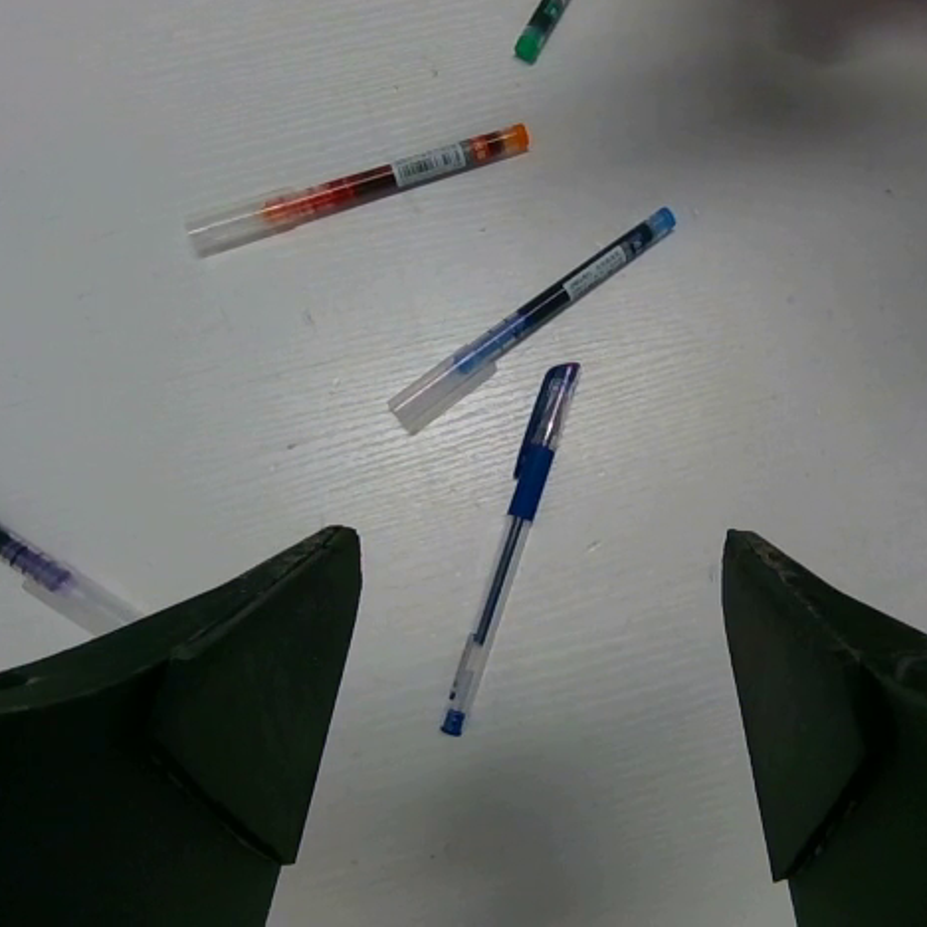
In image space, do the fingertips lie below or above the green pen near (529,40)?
In the image, the fingertips are below the green pen near (529,40).
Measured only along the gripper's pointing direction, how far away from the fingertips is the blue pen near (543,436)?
Approx. 0.119 metres.
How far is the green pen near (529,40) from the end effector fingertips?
0.267 metres, roughly.
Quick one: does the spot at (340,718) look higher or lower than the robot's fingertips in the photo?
The spot at (340,718) is lower in the photo.
